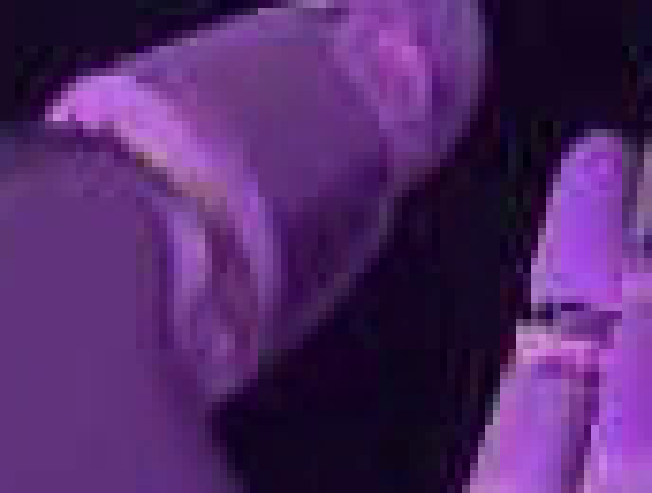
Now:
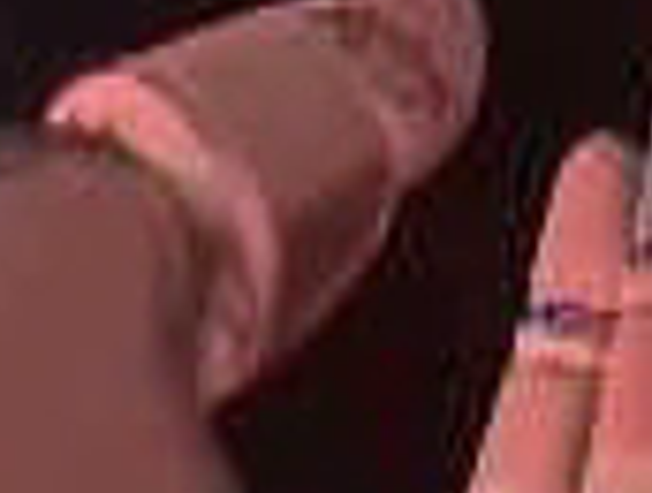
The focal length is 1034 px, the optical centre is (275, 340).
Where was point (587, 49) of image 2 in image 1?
[588, 42]
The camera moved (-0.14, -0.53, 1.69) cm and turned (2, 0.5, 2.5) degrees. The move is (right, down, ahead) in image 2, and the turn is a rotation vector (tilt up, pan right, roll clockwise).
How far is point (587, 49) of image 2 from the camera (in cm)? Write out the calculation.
Match in image 1: (588, 42)
Lens distortion: too large to triangulate
Estimated depth ~ 65.9 cm
